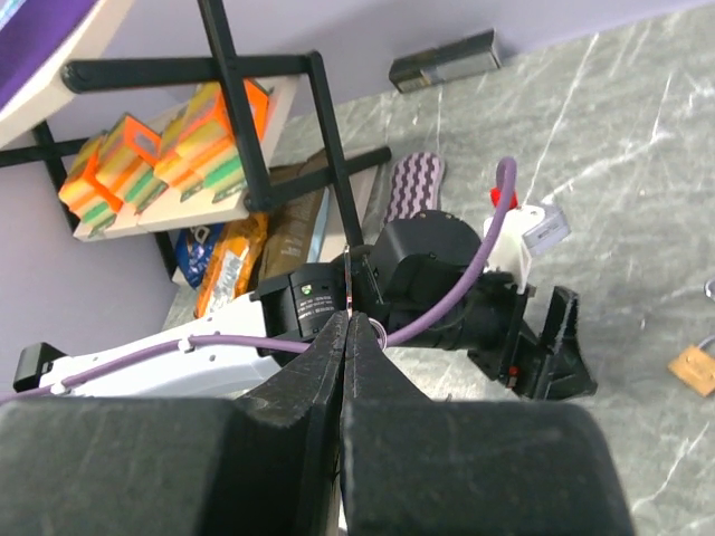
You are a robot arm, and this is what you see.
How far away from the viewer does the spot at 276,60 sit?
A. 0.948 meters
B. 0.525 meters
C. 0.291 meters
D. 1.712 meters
B
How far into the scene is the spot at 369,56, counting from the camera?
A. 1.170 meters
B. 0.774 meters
B
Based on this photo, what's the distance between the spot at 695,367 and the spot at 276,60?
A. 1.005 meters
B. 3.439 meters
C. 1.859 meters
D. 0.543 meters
D
